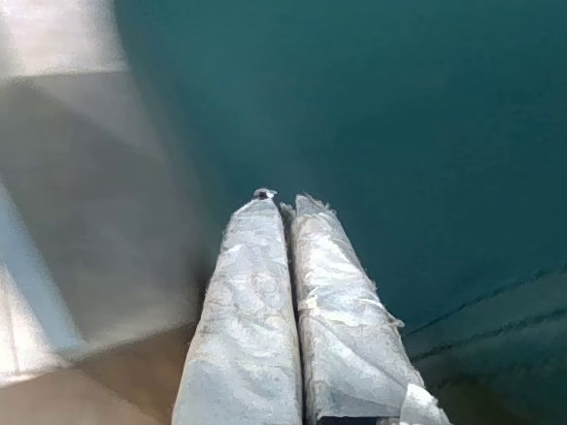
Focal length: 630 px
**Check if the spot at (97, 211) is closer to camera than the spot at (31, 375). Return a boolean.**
false

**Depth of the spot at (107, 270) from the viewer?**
95.9 cm

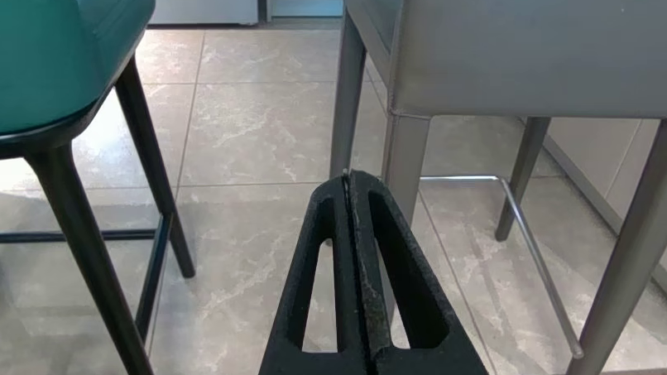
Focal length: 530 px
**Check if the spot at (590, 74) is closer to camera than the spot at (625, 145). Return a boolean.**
true

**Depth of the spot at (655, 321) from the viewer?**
109.7 cm

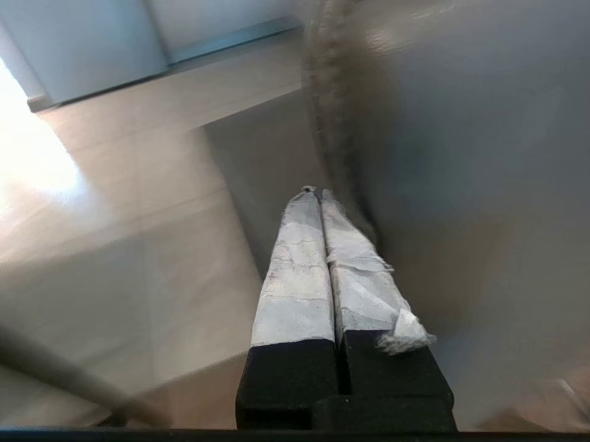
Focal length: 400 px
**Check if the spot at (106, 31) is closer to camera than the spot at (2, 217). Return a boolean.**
false

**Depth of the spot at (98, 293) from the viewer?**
114.0 cm

